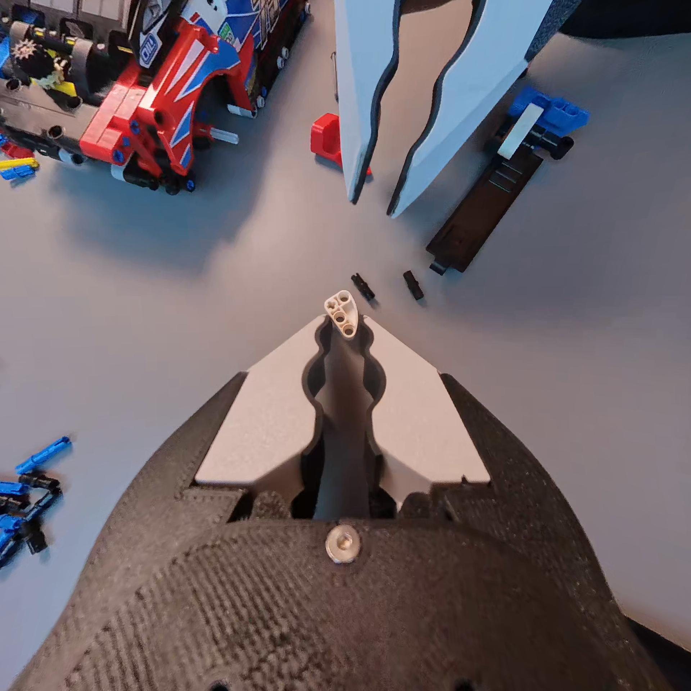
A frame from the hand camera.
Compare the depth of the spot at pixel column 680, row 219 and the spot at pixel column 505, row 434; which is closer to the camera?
the spot at pixel column 505, row 434
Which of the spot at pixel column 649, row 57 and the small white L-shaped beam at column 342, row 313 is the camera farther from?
the spot at pixel column 649, row 57
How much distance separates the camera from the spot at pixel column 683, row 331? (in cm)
15.1 centimetres
